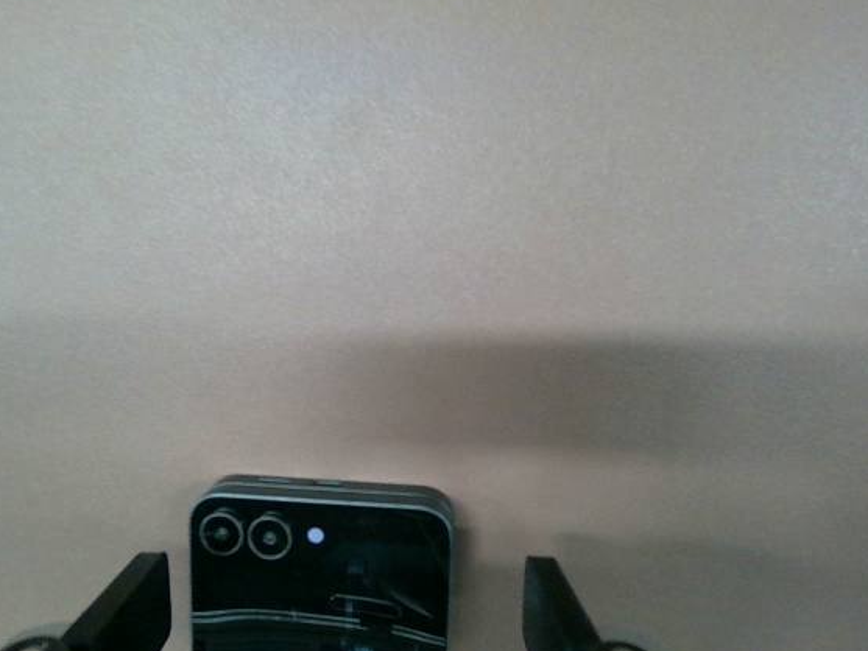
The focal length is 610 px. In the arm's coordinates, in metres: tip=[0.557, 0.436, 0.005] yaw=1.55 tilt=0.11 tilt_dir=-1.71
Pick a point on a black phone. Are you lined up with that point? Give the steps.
Black phone: pixel (321, 600)
Going straight down, the gripper lands at: (352, 570)
Gap right in the picture ≈ -0.008 m
Gap up in the picture ≈ -0.005 m
Picture right, in the arm's axes = (cos(yaw), sin(yaw)) = (cos(1.55), sin(1.55)) = (0.021, 1.000)
Picture up, in the arm's axes = (-sin(yaw), cos(yaw)) = (-1.000, 0.021)
Move = gap right × picture right + gap up × picture up = -0.008 × (0.021, 1.000) + (-0.005) × (-1.000, 0.021) = (0.005, -0.008) m
Goal = tip + move = (0.557, 0.436) + (0.005, -0.008) = (0.562, 0.428) m
Length of the move = √(0.005² + (-0.008)²) = 0.009 m
Lined up (within 0.02 m)? 0.009 < 0.02, so yes
